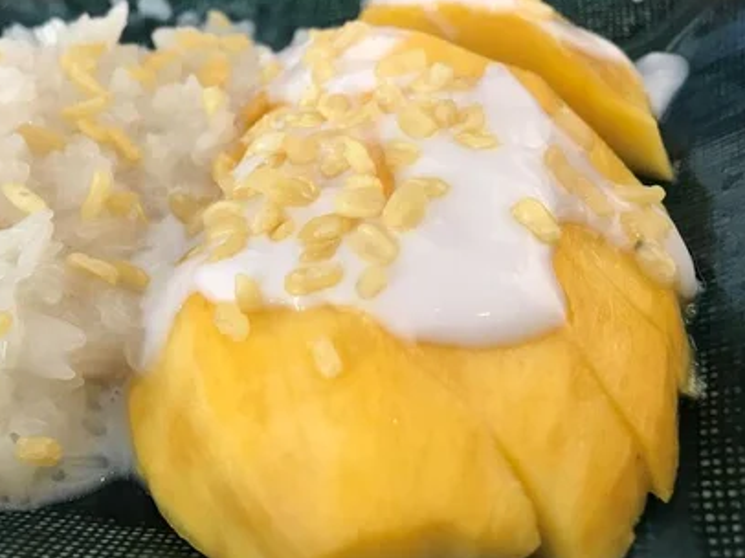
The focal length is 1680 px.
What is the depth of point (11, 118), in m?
0.291
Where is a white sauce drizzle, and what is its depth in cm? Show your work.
Pixel: (454, 232)
Edge pixels: (151, 287), (674, 232)
Apparent size = sqrt((674 - 151)^2 + (287 - 232)^2) = 526 px
Actual size: about 7.8 cm
Distance from the camera = focal length * actual size / apparent size = 1680 * 7.8 / 526 = 24.9 cm
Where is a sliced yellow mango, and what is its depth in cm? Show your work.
Pixel: (417, 430)
Edge pixels: (147, 479), (676, 380)
Apparent size = sqrt((676 - 147)^2 + (479 - 380)^2) = 538 px
Actual size: about 7.5 cm
Distance from the camera = focal length * actual size / apparent size = 1680 * 7.5 / 538 = 23.4 cm
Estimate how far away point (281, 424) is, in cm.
23.6
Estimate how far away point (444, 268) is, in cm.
24.3
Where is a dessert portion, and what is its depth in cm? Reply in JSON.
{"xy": [266, 290], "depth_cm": 24.7}
